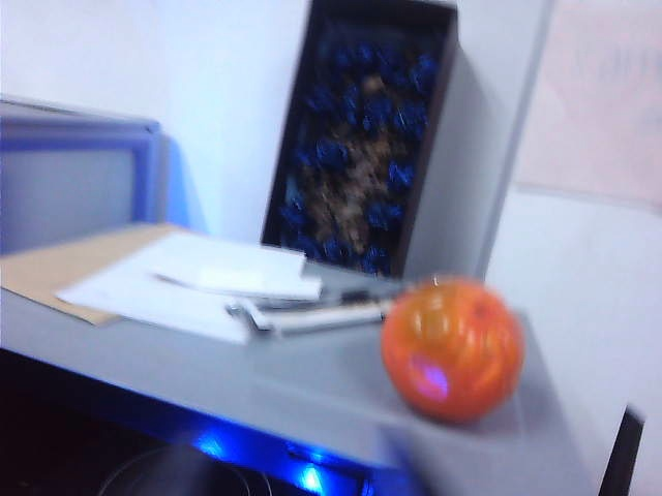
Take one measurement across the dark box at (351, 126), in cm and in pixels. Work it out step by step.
Physical size ≈ 21.5 cm
Endpoints: (289, 113), (431, 144)
Size in the image = sqrt((431 - 289)^2 + (144 - 113)^2) = 145 px
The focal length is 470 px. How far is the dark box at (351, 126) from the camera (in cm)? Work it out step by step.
Distance = focal length * physical size / size in the image = 470 * 21.5 / 145 = 69.7 cm
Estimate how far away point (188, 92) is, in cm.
86.5
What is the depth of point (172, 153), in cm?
90.1
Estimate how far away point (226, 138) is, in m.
0.86
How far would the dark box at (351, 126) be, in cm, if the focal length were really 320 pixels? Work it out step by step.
Distance = focal length * physical size / size in the image = 320 * 21.5 / 145 = 47.4 cm
